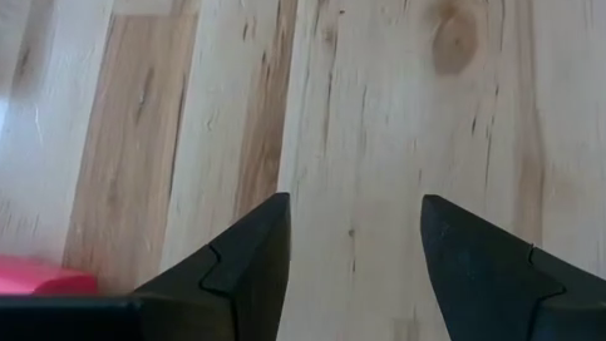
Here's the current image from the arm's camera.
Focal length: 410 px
Input: sideways and vertical correction to aim the gripper at the red-pink block in centimetres? No need to be exact.
Output: Roughly 12 cm left and 3 cm down.
Input: How far does the TCP still need to travel forward to reach the level of the red-pink block in centimetres? No need to be exact.
Output: About 2 cm, forward only.
